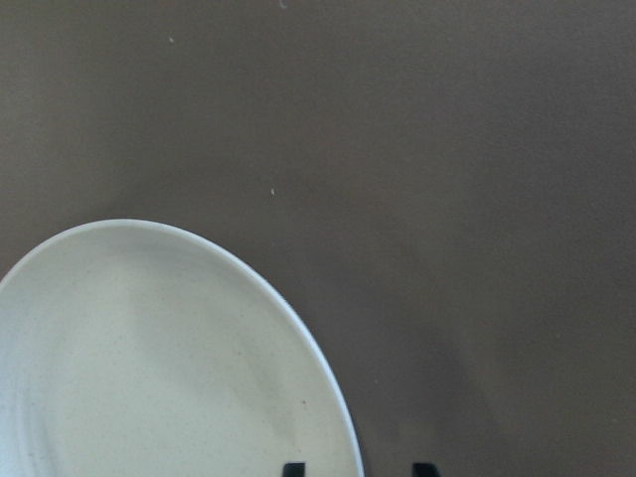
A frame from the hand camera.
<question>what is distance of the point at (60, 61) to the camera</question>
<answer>22.3 cm</answer>
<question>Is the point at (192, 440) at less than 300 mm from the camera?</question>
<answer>Yes</answer>
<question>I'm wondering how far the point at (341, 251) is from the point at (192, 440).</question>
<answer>11.6 cm</answer>
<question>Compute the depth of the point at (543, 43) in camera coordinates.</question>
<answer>16.6 cm</answer>
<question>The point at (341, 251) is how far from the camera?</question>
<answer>19.0 cm</answer>
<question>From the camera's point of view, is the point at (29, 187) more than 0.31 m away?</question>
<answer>No</answer>
